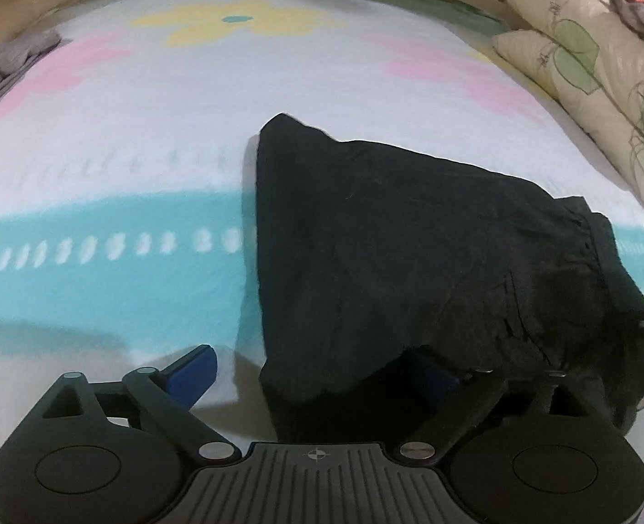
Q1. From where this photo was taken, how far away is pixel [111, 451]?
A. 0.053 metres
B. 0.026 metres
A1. A.

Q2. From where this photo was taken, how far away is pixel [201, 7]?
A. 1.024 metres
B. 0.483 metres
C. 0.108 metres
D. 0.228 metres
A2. B.

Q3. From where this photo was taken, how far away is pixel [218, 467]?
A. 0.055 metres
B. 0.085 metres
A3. A.

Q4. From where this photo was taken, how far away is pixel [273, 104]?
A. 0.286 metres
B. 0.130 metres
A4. A.

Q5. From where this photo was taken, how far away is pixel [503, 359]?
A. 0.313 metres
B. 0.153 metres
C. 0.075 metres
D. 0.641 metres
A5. B.

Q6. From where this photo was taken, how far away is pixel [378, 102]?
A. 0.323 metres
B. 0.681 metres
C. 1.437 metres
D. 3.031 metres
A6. A.

